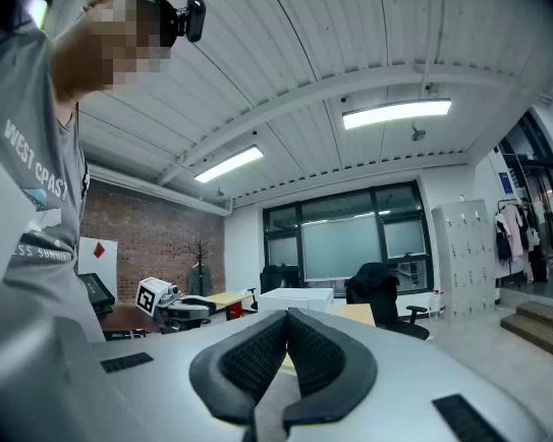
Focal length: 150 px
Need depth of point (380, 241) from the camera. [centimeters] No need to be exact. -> The camera is 266 centimeters from point (380, 241).
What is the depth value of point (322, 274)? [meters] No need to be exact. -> I'd say 3.22 meters.
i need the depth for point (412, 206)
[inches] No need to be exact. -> Its depth is about 95 inches.
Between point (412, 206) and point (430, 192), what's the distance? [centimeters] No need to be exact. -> Close to 44 centimeters.
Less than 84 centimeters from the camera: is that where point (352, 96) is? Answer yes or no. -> no
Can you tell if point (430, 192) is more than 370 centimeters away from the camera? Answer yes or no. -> no
